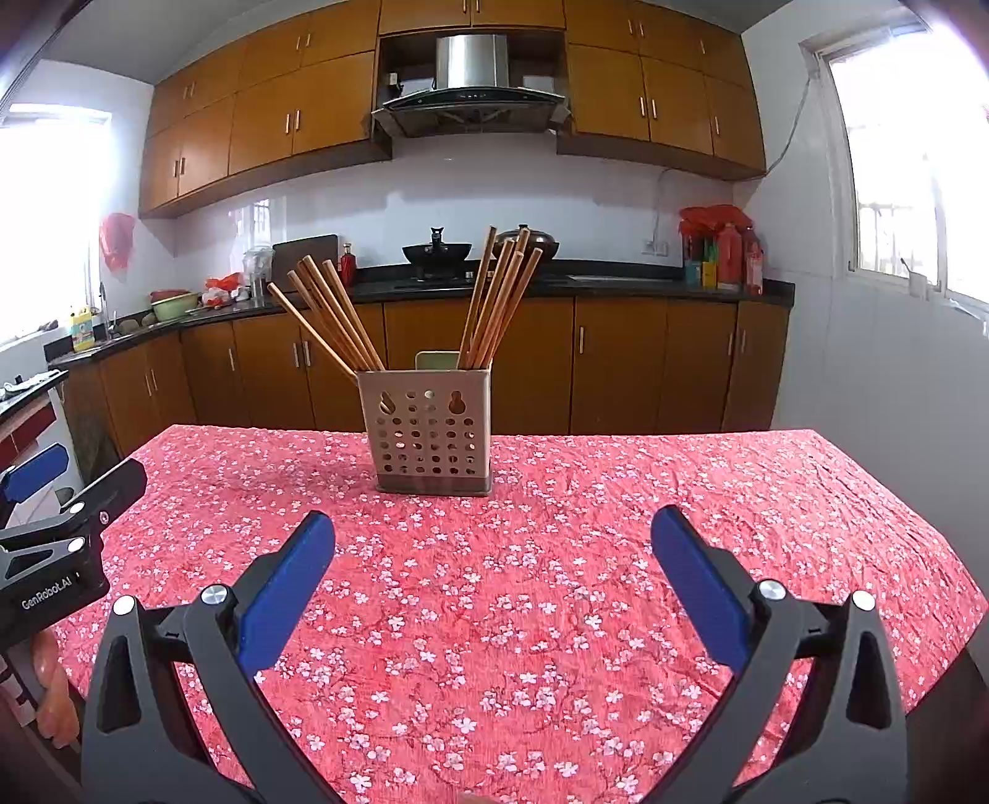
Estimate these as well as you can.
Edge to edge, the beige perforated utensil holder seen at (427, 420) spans 12.7 cm.
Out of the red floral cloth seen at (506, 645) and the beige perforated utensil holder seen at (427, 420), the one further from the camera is the beige perforated utensil holder.
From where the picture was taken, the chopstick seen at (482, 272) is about 30.9 cm away.
